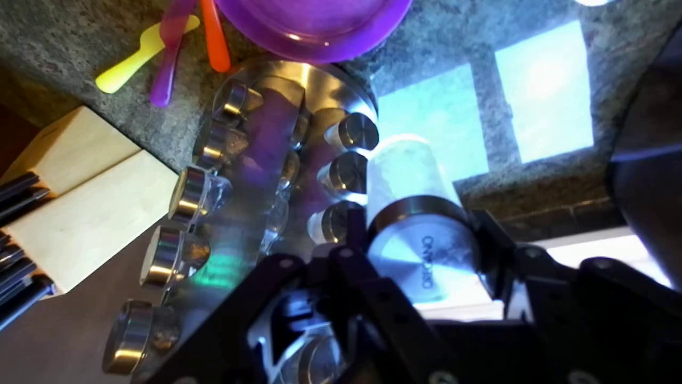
Question: Locate a rack and estimate the distance from the camera (centimetres).
Answer: (260,133), 36.0 centimetres

